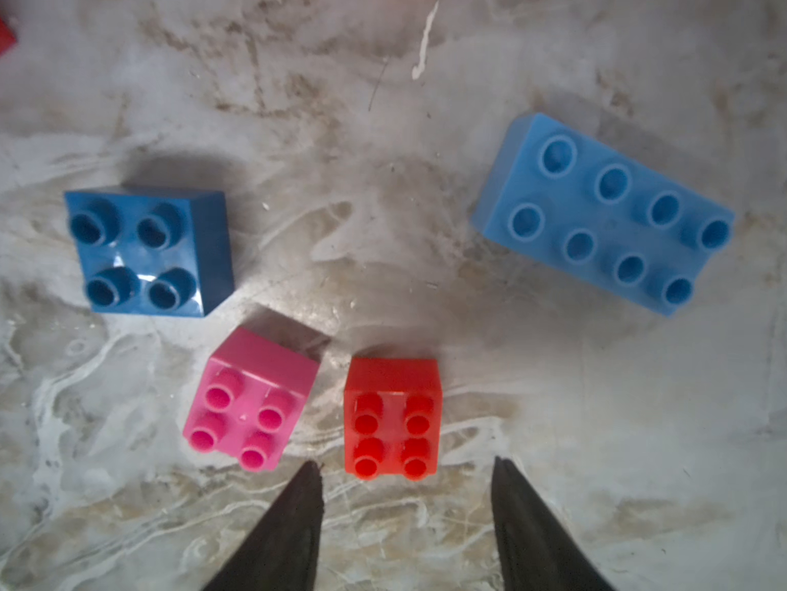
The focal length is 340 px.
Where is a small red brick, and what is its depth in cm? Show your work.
Pixel: (393, 418)
Opposite edges: (344, 418), (441, 419)
Apparent span = √((441 − 344)² + (419 − 418)²) = 97 px
Real span ≈ 3.1 cm
Depth = focal length × real span ÷ apparent span = 340 × 3.1 ÷ 97 = 10.9 cm
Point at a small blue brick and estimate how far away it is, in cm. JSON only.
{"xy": [147, 251], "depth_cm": 9.3}
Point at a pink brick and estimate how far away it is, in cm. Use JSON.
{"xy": [250, 397], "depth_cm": 10.8}
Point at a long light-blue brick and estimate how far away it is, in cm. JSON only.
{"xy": [603, 213], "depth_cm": 9.4}
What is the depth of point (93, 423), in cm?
13.2
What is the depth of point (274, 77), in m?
0.098
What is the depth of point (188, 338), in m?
0.123
